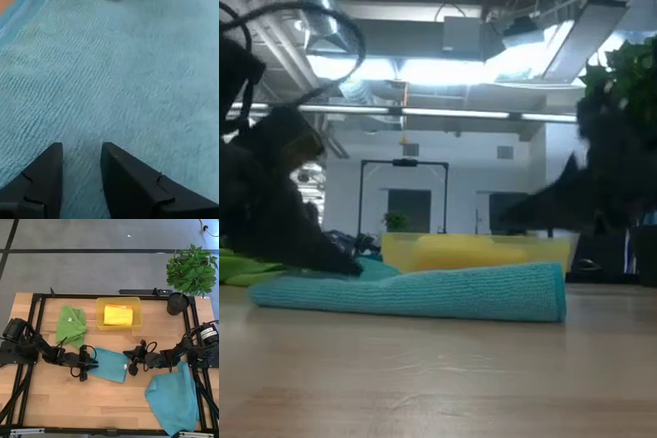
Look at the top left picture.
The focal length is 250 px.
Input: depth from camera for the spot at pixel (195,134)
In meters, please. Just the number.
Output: 0.135
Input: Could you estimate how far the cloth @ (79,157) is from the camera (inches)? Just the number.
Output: 4.5
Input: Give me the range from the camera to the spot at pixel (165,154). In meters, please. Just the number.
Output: 0.125
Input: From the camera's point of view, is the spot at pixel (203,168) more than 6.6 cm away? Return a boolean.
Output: True
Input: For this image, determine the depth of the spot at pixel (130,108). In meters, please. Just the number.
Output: 0.138
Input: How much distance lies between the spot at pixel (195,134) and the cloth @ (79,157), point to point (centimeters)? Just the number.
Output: 6.1
